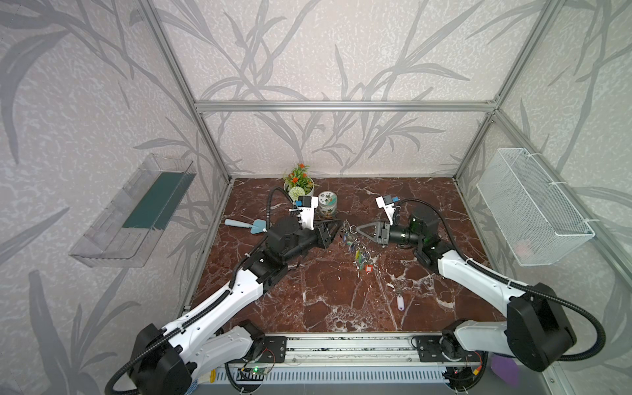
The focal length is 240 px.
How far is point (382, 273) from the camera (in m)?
0.92
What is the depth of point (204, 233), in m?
1.08
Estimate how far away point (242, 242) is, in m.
1.00
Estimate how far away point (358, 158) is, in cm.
120.8
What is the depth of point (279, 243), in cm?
53.7
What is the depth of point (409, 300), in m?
0.85
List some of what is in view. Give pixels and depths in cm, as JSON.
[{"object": "lilac key tag", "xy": [400, 302], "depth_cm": 84.9}]
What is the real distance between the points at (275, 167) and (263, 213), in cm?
27.5
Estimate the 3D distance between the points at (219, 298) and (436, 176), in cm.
115.8
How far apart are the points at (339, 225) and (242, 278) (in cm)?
29.4
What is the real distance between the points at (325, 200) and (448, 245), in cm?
53.4
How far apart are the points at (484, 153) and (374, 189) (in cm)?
51.2
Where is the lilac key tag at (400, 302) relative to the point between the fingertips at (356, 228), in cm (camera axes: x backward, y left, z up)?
-10.6, -16.6, -27.0
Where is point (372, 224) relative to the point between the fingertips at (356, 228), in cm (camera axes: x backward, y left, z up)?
2.5, -4.6, 1.7
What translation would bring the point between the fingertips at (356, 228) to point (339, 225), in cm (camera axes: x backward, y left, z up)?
4.4, 5.4, 1.4
